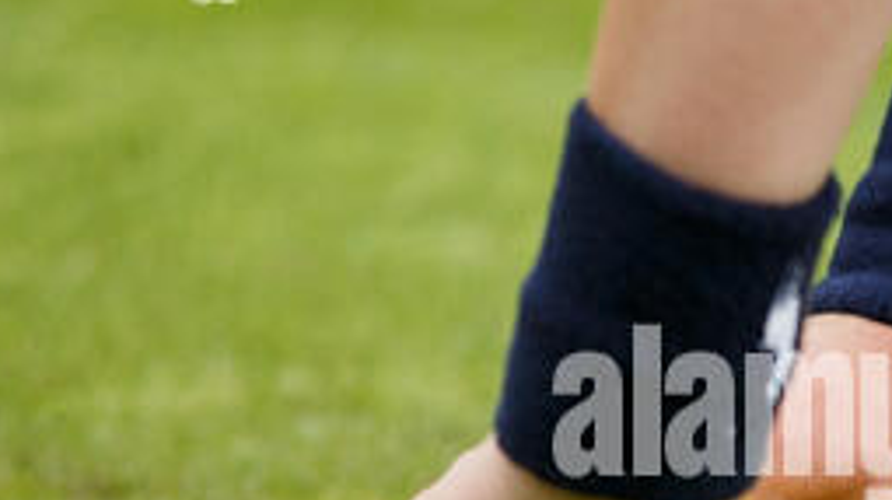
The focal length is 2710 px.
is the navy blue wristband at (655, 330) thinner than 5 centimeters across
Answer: no
